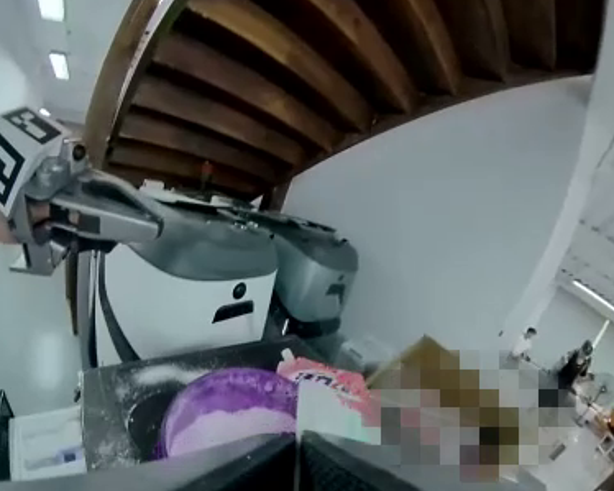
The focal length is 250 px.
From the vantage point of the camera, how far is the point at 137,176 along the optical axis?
1591 millimetres

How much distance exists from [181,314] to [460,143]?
150.7 cm

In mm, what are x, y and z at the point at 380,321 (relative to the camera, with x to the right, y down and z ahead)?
(448, 443, 1418)

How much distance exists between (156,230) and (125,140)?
5.264 ft

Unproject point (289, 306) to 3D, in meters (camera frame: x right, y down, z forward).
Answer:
(-0.082, 0.287, 1.154)

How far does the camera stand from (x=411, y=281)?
133.6 centimetres

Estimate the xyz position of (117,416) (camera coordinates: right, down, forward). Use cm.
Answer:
(-28.1, 23.2, 24.6)

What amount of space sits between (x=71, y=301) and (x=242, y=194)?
4.961 feet

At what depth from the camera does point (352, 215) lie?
1.596 metres

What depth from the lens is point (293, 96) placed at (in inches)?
53.48

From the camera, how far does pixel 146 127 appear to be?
4.241 ft

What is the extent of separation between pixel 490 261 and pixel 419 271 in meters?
0.373

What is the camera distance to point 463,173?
1220 mm

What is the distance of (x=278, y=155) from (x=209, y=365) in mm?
1553

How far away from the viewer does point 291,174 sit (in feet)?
6.401

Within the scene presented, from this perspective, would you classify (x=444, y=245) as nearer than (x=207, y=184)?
Yes

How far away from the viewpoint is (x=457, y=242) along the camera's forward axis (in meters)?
1.214

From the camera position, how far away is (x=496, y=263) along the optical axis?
1.091 metres

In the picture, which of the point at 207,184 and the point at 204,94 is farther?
the point at 207,184

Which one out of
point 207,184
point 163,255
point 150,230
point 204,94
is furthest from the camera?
point 207,184

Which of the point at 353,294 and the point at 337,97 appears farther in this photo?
the point at 353,294

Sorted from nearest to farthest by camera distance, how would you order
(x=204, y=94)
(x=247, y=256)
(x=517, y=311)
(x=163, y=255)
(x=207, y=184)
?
(x=163, y=255) → (x=247, y=256) → (x=517, y=311) → (x=204, y=94) → (x=207, y=184)

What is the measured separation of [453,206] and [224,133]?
132.8cm
